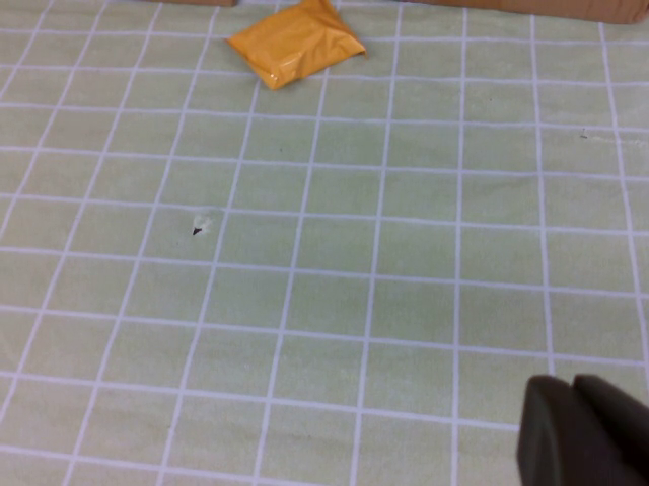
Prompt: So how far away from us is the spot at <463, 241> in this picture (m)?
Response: 0.357 meters

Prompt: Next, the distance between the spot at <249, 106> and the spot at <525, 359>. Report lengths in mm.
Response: 239 millimeters

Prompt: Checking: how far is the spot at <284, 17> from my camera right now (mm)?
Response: 425 millimeters

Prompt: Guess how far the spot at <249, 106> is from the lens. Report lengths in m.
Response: 0.416 meters

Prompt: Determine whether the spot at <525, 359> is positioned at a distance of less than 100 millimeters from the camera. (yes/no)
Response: No

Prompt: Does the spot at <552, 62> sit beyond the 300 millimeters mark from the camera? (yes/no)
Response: Yes

